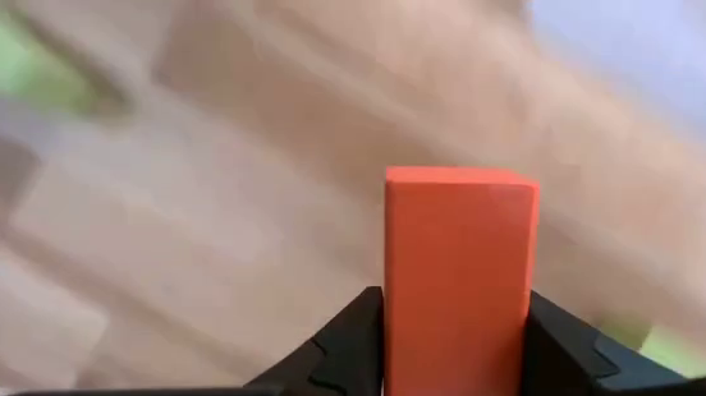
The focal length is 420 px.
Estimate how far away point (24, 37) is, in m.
0.159
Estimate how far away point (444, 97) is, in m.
0.179
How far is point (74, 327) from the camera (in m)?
0.167
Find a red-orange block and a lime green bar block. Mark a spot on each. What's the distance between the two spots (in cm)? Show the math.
Red-orange block: pixel (461, 210), depth ≈ 7.7 cm
Lime green bar block: pixel (31, 76), depth ≈ 16.0 cm
Gap across the image ≈ 16.6 cm
Depth gap = 16.0 - 7.7 = 8.3 cm
Straight-line distance = sqrt(gap across the image^2 + depth gap^2) = sqrt(16.6^2 + 8.3^2) = 18.6 cm
